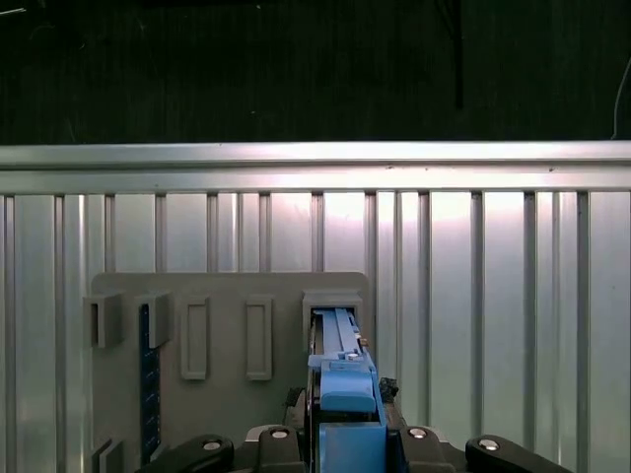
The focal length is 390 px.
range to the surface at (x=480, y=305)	29.1 cm
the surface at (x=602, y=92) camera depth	112.0 cm
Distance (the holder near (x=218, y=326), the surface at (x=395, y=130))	95.2 cm
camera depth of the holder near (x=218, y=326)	28.4 cm
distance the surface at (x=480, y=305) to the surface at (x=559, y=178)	11.2 cm
